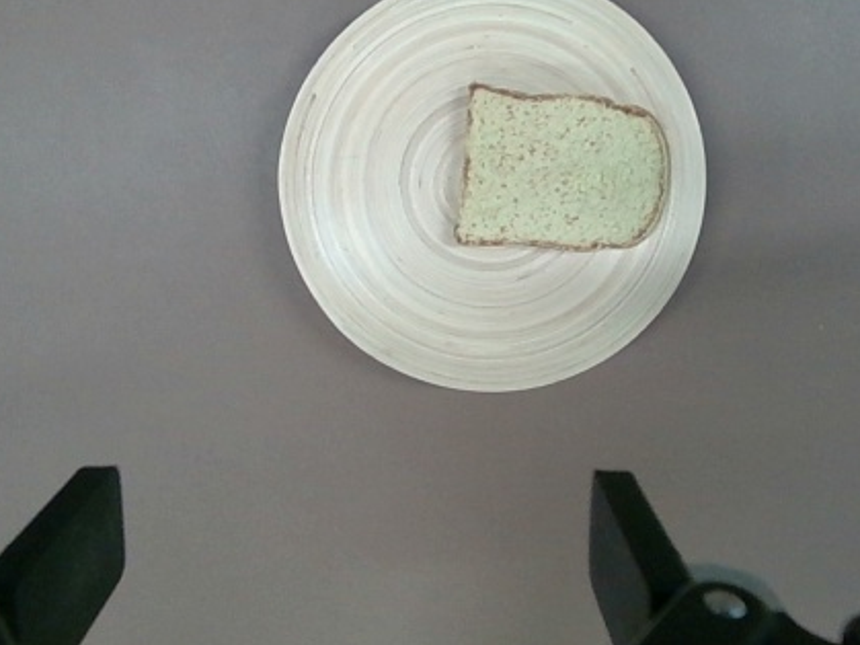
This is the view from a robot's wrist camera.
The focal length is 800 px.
[request] Give the two-axis move, ignoring depth, that centers the gripper on the bread @ (561, 171). Roughly is fine. Write numbers in words.
[reply] Twelve centimetres right, six centimetres up.
[request] In the hand cam, gripper up or down to aim squarely at the plate @ (380, 187)?
[reply] Up.
[request] How far is it, along the gripper's heading, from the fingertips to the bread @ (561, 171)? Roughly is fine. Write numbers in words.
[reply] Forty-one centimetres.
